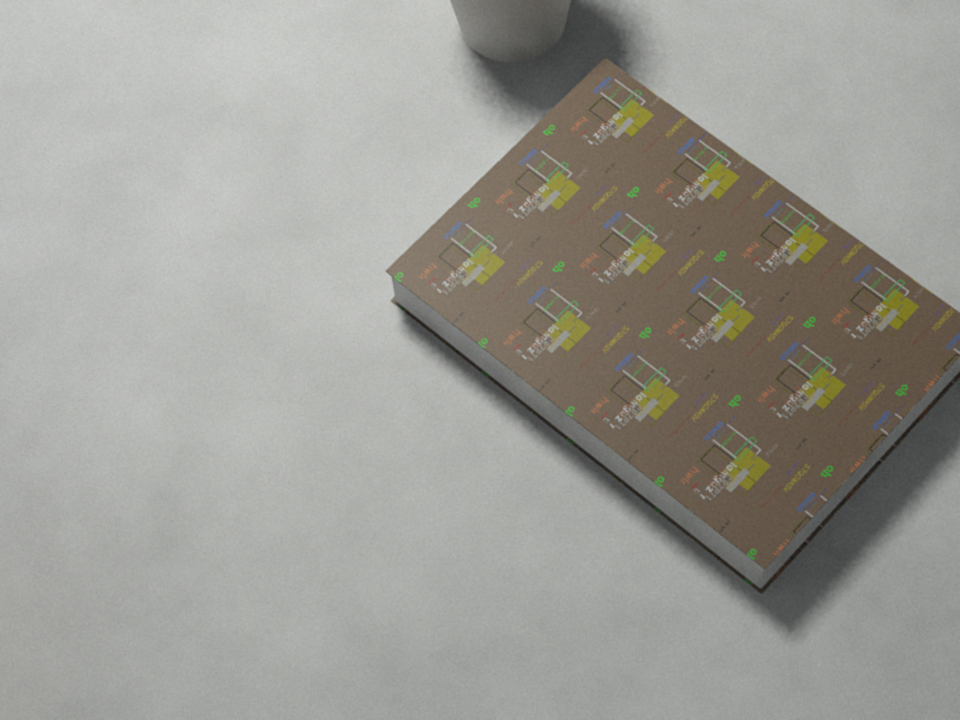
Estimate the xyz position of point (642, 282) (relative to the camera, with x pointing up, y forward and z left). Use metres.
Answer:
(0.038, 1.286, -0.080)

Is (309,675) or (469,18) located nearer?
(309,675)

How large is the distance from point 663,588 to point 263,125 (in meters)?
0.335

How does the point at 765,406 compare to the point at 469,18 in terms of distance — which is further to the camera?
the point at 469,18

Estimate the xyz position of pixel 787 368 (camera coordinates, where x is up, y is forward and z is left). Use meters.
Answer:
(-0.004, 1.260, -0.149)

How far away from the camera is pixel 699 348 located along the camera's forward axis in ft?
4.158

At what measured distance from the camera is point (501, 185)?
51.78 inches

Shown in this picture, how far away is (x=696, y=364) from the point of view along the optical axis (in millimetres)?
1263

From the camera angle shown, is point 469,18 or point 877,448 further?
point 469,18

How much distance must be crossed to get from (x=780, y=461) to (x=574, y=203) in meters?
0.174

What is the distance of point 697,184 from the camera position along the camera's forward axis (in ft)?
4.296

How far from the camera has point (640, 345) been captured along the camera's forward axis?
4.166 ft

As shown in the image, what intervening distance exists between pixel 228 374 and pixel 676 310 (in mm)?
227

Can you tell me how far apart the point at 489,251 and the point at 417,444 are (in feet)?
0.337

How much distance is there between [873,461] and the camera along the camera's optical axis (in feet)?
4.141

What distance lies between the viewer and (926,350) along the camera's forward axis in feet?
4.135

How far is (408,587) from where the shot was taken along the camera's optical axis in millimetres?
1253

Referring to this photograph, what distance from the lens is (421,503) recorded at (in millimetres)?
1272

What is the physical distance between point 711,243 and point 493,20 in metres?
0.166

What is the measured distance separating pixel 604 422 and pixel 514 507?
0.062 meters

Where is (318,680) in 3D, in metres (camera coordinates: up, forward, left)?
(-0.152, 1.233, 0.076)
